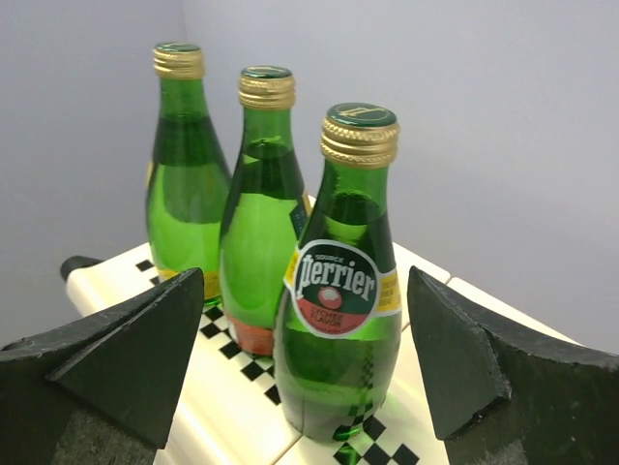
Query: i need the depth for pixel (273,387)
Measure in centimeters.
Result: 25 centimeters
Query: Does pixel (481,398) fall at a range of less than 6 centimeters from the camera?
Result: no
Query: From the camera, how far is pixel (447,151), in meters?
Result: 0.44 meters
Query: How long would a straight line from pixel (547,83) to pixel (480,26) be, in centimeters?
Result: 8 centimeters
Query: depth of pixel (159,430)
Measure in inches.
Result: 4 inches
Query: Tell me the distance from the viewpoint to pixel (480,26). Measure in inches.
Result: 14 inches
